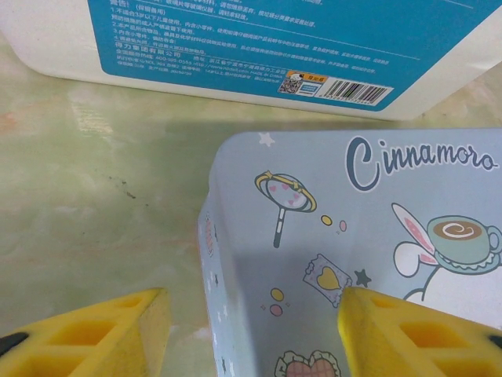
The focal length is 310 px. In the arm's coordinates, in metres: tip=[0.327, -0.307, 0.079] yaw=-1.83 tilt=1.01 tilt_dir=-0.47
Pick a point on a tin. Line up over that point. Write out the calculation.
Tin: pixel (353, 236)
Spot straight below the gripper: (254, 284)
Error right in the picture ≈ 0.032 m
Error up in the picture ≈ 0.017 m
Picture right, in the arm's axes = (cos(yaw), sin(yaw)) = (cos(-1.83), sin(-1.83)) = (-0.256, -0.967)
Picture up, in the arm's axes = (-sin(yaw), cos(yaw)) = (0.967, -0.256)
Move = error right × picture right + error up × picture up = 0.032 × (-0.256, -0.967) + 0.017 × (0.967, -0.256) = (0.008, -0.035) m
New position = tip + move = (0.327, -0.307) + (0.008, -0.035) = (0.335, -0.342) m
Distance to move = √(0.008² + (-0.035)²) = 0.036 m
Lined up already (within 0.02 m)? 0.036 ≥ 0.02, so no
